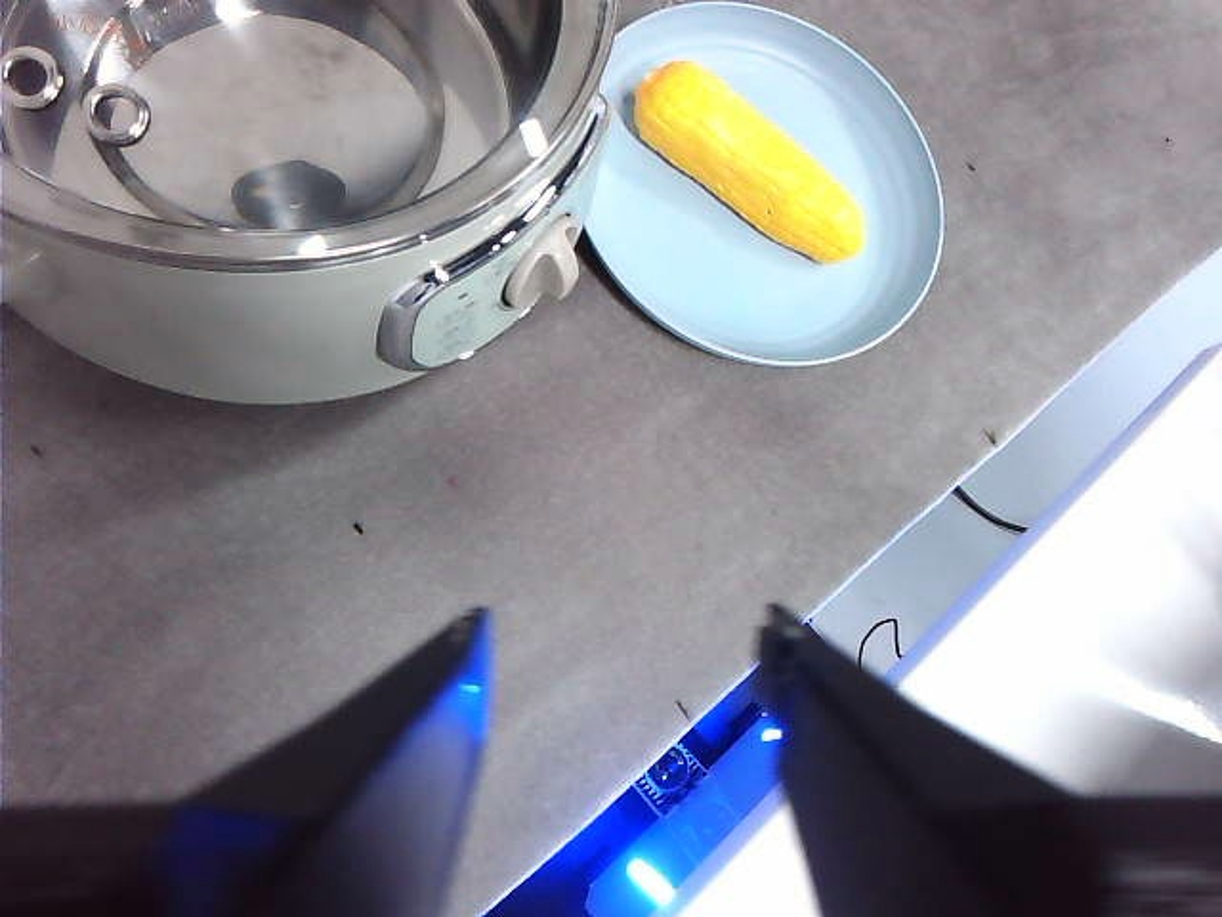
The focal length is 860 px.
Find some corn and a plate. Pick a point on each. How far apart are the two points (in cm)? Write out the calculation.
Corn: pixel (694, 119), depth ≈ 41.6 cm
Plate: pixel (715, 281), depth ≈ 42.7 cm
Gap across the image ≈ 7.6 cm
Depth gap = 42.7 - 41.6 = 1.1 cm
Distance = √(gap across the image² + depth gap²) = √(7.6² + 1.1²) = 7.7 cm
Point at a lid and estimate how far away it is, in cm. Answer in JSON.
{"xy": [243, 132], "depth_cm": 36.6}
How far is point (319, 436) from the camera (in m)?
0.367
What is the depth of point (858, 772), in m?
0.092
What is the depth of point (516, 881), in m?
0.336
